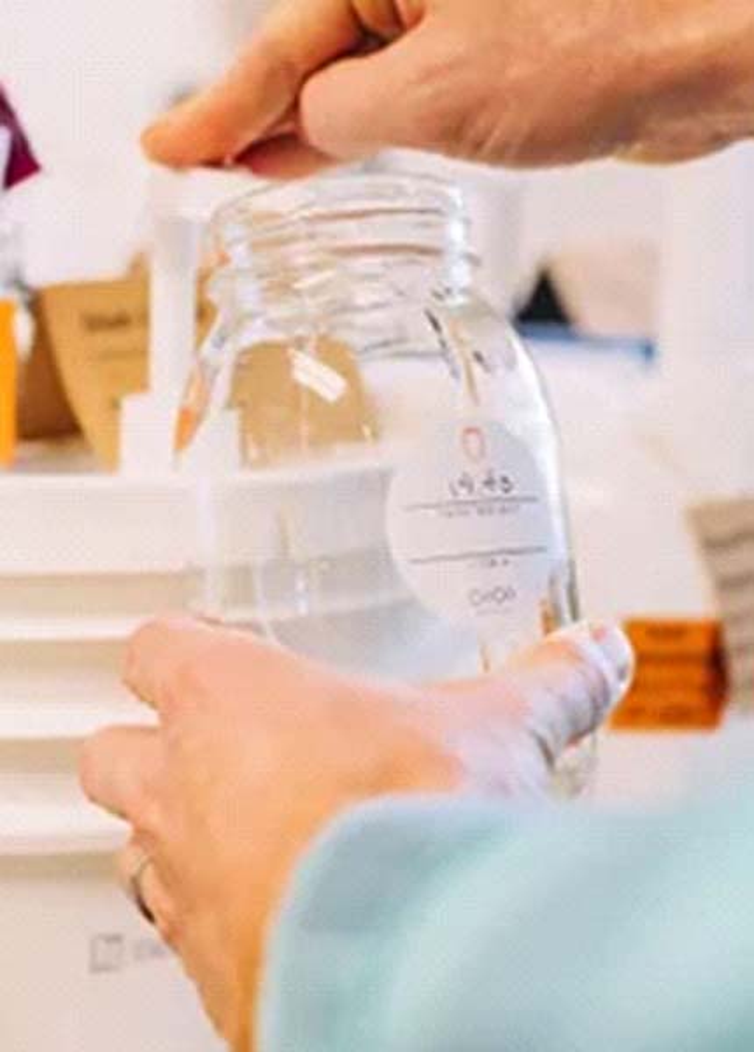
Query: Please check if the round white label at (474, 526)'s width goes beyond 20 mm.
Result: yes
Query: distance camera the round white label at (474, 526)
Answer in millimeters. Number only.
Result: 832
